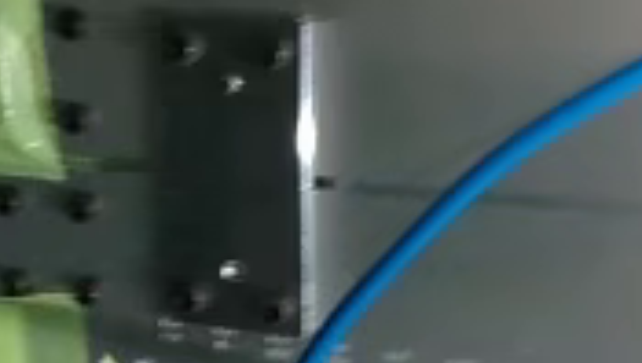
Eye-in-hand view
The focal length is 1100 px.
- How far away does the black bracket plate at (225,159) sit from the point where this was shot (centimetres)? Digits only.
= 34.6
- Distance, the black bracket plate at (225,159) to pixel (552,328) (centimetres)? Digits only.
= 11.2
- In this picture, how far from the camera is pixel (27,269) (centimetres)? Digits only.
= 38.3
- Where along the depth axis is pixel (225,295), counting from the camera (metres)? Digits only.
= 0.354
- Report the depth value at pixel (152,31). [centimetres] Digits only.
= 35.0
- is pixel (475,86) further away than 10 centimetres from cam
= Yes
